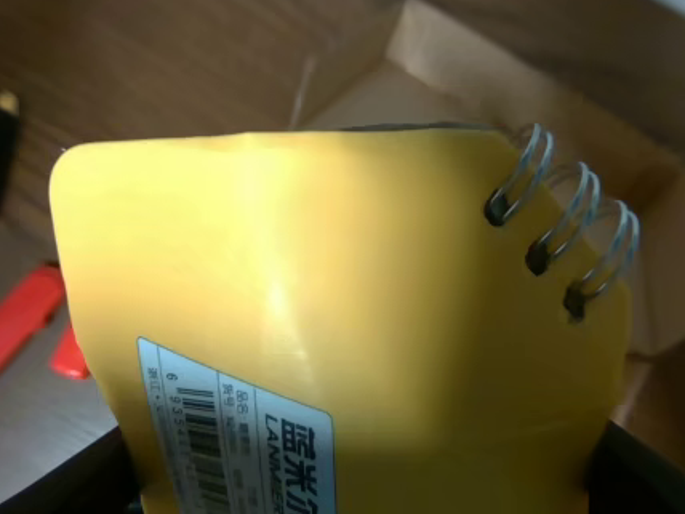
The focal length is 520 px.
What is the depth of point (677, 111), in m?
0.36
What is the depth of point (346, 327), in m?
0.06
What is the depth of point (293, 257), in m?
0.06
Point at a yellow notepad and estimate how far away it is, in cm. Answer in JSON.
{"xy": [357, 380], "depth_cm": 6.2}
